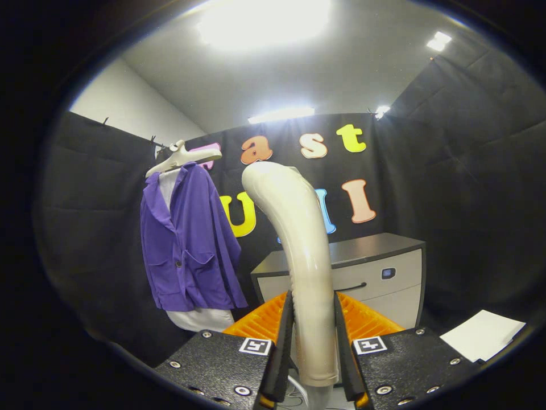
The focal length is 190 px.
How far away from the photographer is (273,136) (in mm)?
1293

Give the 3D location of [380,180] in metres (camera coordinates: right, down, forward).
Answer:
(0.657, -0.186, 1.014)

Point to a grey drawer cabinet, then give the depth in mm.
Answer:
(380, 273), 396 mm

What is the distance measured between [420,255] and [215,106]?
10.768ft

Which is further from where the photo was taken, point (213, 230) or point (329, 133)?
point (329, 133)

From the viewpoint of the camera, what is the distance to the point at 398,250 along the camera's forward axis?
393 millimetres

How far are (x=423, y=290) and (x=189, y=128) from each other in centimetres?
355.9

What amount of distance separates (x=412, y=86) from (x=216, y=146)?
54.61 inches

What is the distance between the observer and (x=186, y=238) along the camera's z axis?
55.6cm

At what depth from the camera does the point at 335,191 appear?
1.079 metres

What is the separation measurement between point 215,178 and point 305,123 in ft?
2.602

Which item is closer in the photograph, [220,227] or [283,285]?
[283,285]

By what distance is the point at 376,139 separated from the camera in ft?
3.514

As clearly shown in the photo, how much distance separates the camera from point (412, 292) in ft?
1.176

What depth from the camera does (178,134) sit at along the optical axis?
7.862 ft

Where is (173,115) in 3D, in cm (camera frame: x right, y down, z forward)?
(-160.0, -151.6, 221.7)

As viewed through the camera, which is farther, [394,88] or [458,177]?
[394,88]

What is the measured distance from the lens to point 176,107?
2.286 m
